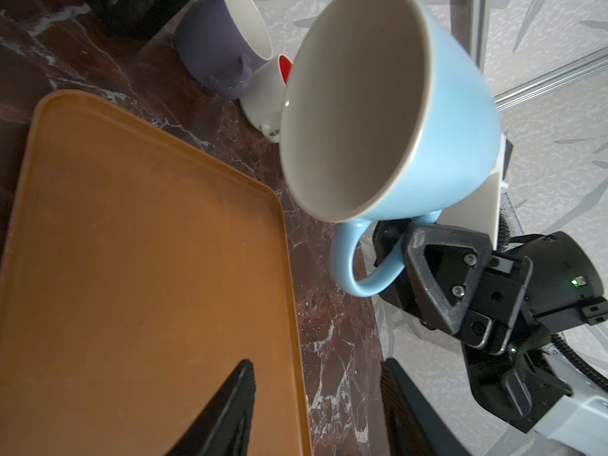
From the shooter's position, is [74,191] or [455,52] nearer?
[455,52]

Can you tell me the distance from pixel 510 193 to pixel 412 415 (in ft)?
2.597

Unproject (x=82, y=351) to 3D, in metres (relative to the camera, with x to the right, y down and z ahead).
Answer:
(-0.138, 0.072, 0.168)

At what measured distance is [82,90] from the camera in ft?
0.699

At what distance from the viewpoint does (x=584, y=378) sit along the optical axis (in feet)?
0.750

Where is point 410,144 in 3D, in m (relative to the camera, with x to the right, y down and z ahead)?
(0.034, -0.025, 0.079)

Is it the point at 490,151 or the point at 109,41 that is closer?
the point at 490,151

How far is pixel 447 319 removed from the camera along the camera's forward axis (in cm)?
15.7

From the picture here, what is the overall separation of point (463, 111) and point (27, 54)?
278 millimetres

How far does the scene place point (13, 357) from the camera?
145 millimetres

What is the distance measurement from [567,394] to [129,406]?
1.140 feet

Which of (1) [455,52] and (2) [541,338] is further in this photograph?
(2) [541,338]

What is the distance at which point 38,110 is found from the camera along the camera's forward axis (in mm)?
174

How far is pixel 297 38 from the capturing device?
0.483 meters

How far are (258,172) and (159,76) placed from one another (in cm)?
15.8

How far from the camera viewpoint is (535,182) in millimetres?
622

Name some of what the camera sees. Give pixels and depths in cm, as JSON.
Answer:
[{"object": "blue mug", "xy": [447, 130], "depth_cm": 8.6}]

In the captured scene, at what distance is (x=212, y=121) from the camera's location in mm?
335
